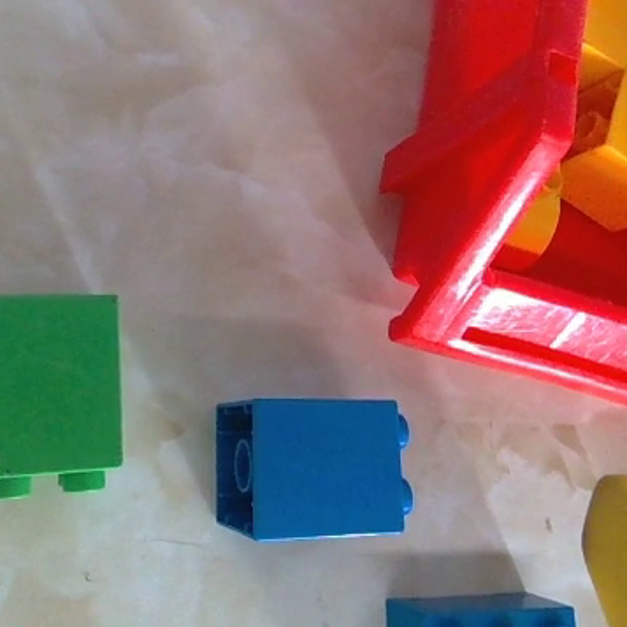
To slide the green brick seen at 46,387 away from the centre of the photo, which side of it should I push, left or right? Right
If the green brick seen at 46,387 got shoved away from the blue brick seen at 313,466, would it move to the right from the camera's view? No
